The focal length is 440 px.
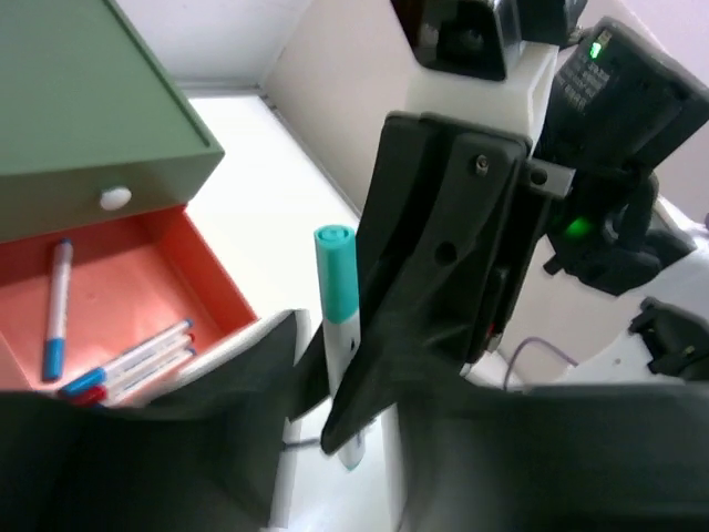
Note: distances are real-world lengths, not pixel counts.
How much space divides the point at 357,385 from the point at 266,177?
26.09 inches

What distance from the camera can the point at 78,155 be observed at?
0.895 feet

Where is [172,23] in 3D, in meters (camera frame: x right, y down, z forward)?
(-0.288, -0.375, 0.664)

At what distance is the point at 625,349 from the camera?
487 millimetres

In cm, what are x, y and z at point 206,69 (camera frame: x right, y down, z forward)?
(-28.3, -36.7, 80.1)

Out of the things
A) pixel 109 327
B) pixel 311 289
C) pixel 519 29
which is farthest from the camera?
pixel 311 289

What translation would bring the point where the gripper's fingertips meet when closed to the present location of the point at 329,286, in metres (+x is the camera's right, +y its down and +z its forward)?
(-0.002, -0.013, -0.019)

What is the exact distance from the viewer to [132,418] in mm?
43

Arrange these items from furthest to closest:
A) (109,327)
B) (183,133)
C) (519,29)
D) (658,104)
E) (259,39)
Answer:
1. (259,39)
2. (109,327)
3. (183,133)
4. (658,104)
5. (519,29)

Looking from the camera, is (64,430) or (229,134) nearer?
(64,430)

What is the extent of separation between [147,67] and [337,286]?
1.116 feet

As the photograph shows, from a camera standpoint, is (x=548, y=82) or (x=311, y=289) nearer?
(x=548, y=82)

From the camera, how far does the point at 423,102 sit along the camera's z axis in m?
0.176

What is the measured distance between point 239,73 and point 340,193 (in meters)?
0.317

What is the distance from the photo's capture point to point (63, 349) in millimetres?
338

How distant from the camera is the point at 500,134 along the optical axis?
16.2 centimetres

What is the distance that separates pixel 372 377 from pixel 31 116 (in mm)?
271

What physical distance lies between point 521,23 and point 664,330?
422mm

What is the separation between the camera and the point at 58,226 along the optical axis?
306 mm

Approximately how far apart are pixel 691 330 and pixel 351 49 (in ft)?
2.462

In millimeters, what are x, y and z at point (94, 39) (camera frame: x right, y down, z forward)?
(-209, -180, 340)

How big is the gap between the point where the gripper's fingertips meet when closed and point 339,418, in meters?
0.034

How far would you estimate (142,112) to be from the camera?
332mm

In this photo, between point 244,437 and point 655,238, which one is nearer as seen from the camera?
point 244,437

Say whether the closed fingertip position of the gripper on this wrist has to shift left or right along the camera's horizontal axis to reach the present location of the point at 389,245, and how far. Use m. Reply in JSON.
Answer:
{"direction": "right", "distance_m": 0.019}

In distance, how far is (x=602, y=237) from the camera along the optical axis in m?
0.246

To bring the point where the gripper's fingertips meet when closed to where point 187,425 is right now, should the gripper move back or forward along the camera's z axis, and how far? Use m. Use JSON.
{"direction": "back", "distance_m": 0.093}
